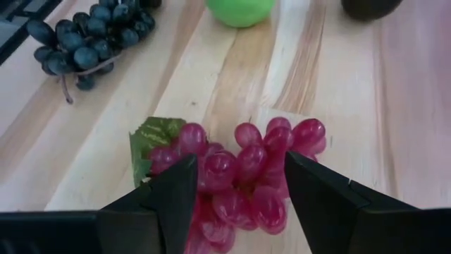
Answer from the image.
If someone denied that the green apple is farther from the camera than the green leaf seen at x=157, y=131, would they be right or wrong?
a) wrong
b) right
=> a)
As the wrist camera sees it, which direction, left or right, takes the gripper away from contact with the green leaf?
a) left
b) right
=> b)
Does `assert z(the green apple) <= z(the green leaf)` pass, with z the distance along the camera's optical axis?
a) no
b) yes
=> a)
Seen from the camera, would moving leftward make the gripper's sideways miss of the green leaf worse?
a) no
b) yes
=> a)
